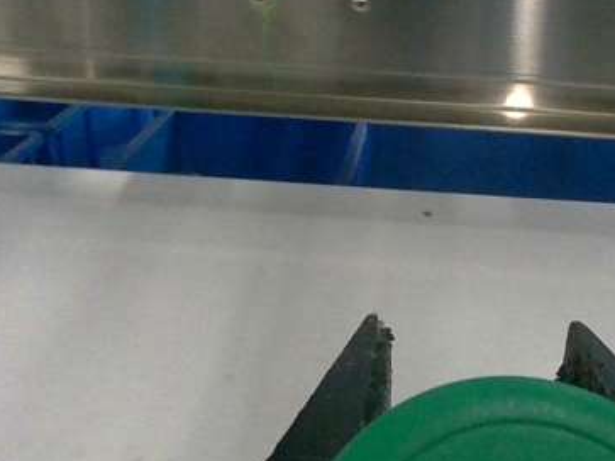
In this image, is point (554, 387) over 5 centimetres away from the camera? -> Yes
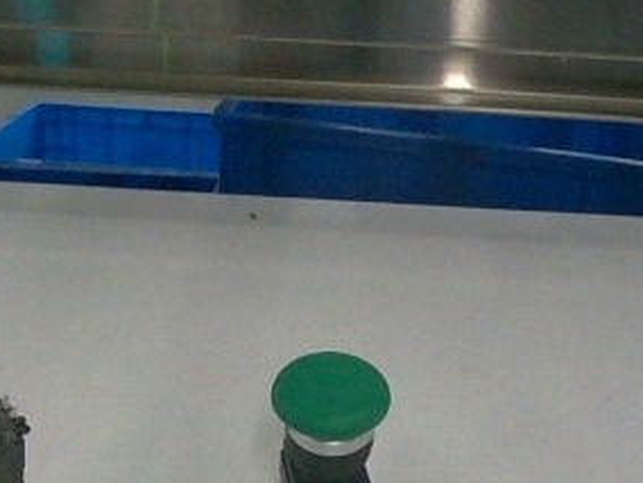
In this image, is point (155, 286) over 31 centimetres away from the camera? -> Yes
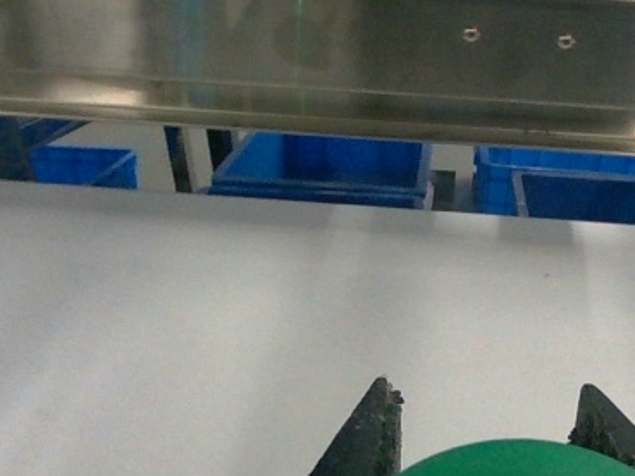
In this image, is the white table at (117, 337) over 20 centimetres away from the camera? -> Yes
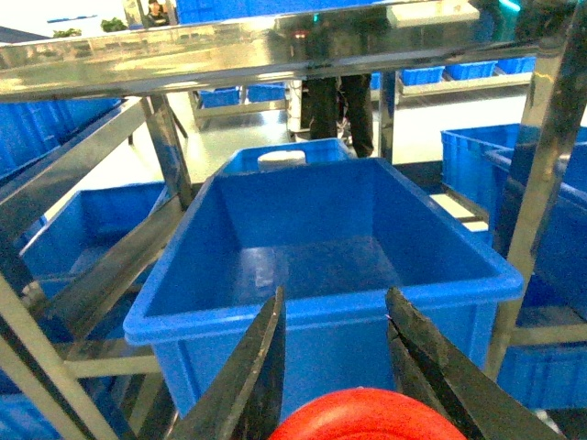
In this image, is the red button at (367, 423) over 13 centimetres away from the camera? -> No
